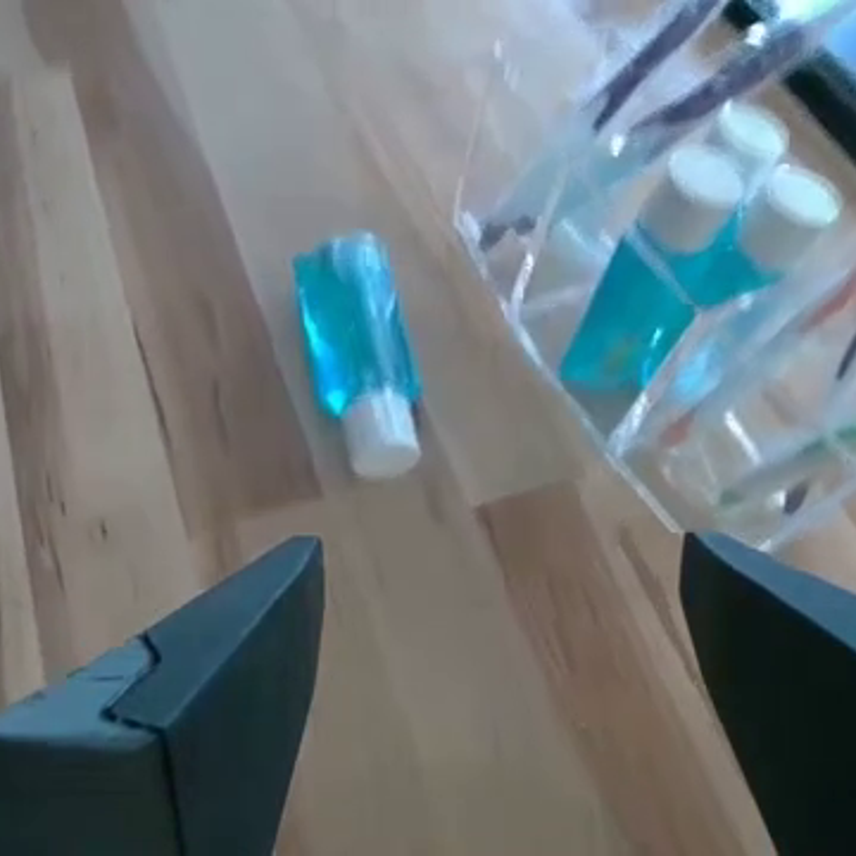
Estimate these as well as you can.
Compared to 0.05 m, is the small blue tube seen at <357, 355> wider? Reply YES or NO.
NO
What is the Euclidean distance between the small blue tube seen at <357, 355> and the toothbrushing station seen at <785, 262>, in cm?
13.1 cm
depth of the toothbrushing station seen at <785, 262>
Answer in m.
0.211 m
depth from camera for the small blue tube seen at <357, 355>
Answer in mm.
254 mm
